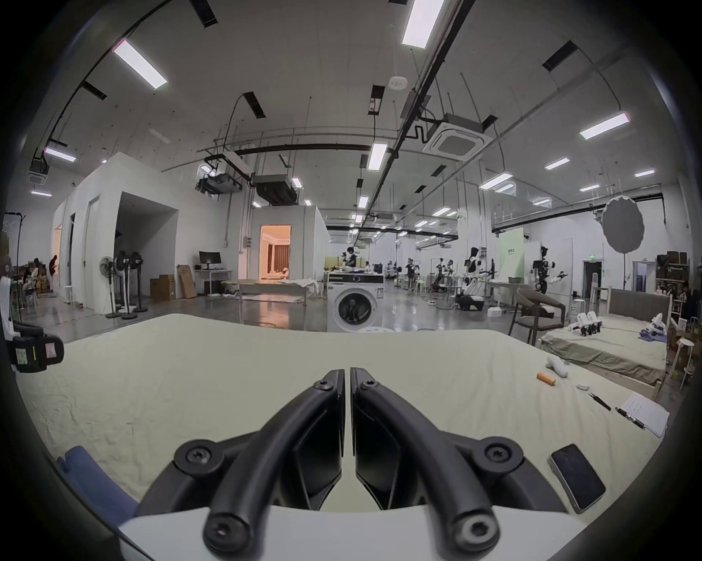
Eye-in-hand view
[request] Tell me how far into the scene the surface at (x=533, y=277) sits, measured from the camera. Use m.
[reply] 3.223m.
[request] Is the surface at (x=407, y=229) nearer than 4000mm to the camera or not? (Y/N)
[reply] N.
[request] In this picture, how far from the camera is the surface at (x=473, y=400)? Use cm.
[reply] 41.7cm.
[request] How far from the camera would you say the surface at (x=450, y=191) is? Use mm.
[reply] 7706mm.
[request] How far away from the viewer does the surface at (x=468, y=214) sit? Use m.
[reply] 6.420m.
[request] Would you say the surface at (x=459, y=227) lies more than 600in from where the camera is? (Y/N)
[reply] N.
